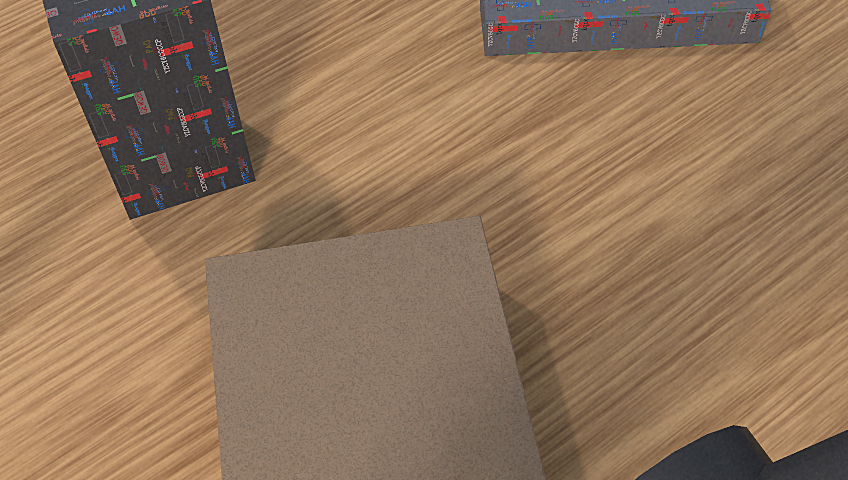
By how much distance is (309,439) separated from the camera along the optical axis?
22.03 inches

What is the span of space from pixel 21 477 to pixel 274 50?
1.127 ft

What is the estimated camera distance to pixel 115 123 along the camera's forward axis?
64.3cm

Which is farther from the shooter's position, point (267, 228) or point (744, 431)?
point (267, 228)

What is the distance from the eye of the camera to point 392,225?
711 millimetres

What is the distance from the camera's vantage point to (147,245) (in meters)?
0.706

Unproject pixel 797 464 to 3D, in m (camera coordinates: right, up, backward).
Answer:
(0.105, -0.063, -0.311)

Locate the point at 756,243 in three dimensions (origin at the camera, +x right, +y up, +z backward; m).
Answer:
(0.210, -0.002, -0.698)

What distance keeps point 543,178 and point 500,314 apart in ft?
0.523

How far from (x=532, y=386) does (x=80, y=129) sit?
0.360 meters

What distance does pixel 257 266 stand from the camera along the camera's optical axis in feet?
2.025

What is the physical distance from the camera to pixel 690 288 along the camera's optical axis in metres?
0.681

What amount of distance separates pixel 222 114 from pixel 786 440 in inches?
14.99

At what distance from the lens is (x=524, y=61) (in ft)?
2.579

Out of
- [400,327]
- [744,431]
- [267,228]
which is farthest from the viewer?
[267,228]

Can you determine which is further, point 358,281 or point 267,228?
point 267,228

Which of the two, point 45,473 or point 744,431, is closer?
point 744,431

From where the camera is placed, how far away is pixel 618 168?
732 millimetres

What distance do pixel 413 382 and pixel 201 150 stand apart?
21.8cm

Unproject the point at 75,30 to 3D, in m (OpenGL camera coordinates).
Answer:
(-0.184, 0.111, -0.583)

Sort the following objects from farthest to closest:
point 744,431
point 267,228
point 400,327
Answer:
point 267,228
point 400,327
point 744,431

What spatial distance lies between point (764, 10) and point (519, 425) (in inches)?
14.71

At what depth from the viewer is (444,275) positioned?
2.006 ft
